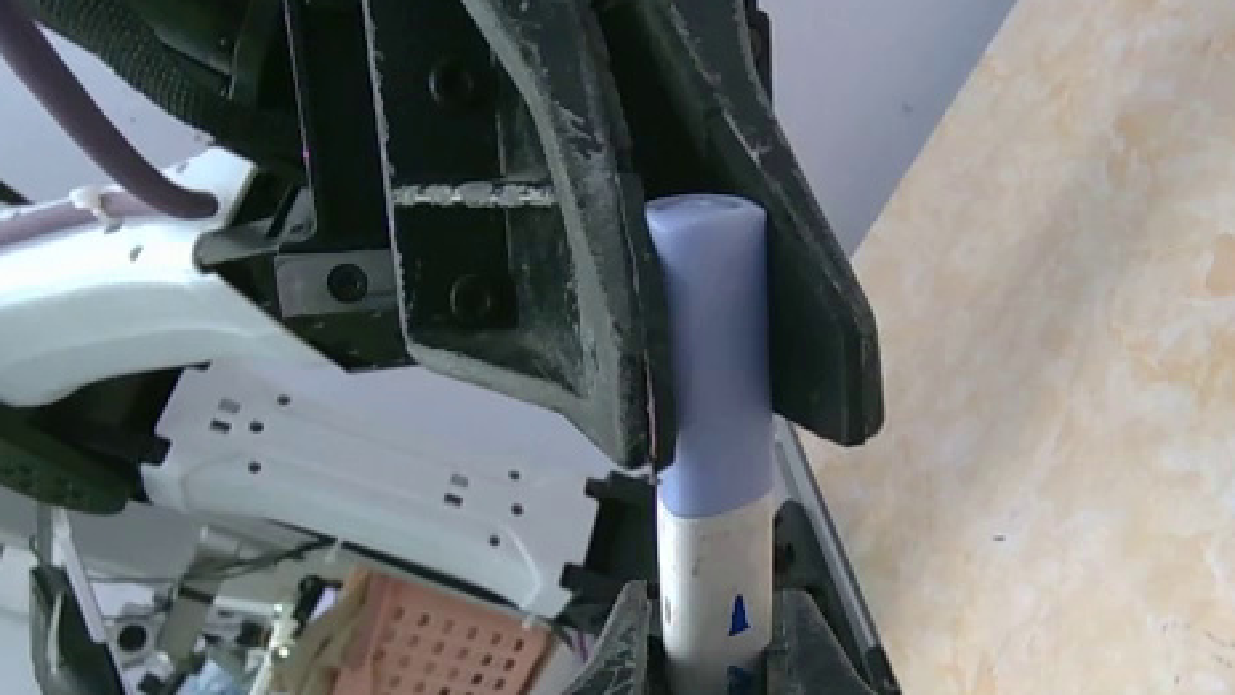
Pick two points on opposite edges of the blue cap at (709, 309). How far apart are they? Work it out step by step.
Actual span ~ 3.1 cm
Edges: (705, 195), (717, 511)
Span in pixels = sqrt((717 - 705)**2 + (511 - 195)**2) = 316 px
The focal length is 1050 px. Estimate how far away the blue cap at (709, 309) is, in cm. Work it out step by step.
Depth = focal length * actual span / span in pixels = 1050 * 3.1 / 316 = 10.3 cm
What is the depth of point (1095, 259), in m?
0.50
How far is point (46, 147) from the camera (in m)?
0.67
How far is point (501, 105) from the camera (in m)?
0.15
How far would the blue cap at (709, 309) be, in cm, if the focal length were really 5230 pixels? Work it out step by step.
Depth = focal length * actual span / span in pixels = 5230 * 3.1 / 316 = 51.3 cm
